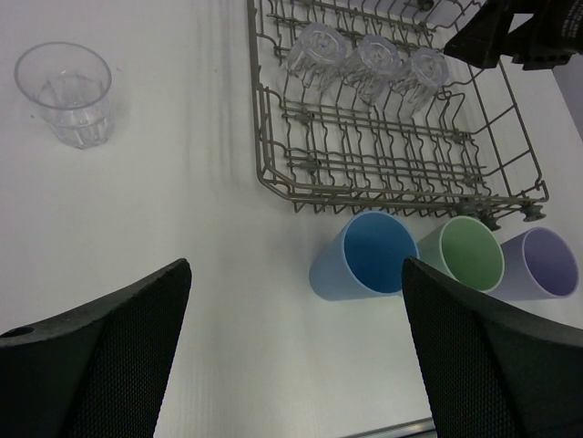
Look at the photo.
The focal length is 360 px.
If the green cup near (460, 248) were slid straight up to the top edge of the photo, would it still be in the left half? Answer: no
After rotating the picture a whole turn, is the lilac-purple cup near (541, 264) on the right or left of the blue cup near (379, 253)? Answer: right
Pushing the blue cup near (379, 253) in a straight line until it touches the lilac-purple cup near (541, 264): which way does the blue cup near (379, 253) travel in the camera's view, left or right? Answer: right
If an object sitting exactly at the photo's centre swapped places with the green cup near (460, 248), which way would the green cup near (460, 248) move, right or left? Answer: left
